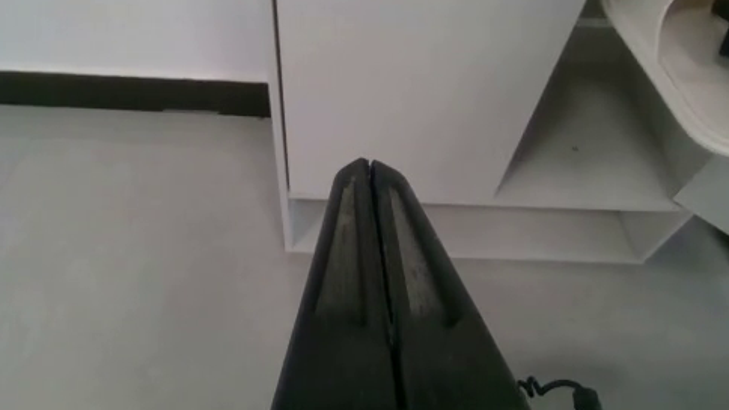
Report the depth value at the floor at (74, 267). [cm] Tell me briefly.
In camera coordinates, the floor at (74, 267) has a depth of 56.2 cm.

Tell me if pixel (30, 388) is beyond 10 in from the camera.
yes

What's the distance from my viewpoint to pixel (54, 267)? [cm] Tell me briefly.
The z-distance from the camera to pixel (54, 267) is 55.9 cm.

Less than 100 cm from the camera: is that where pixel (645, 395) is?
yes

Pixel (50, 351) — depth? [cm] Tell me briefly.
The distance from the camera to pixel (50, 351) is 50.8 cm.

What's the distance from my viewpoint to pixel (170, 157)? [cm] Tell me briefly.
The distance between the lens and pixel (170, 157) is 66.4 cm.

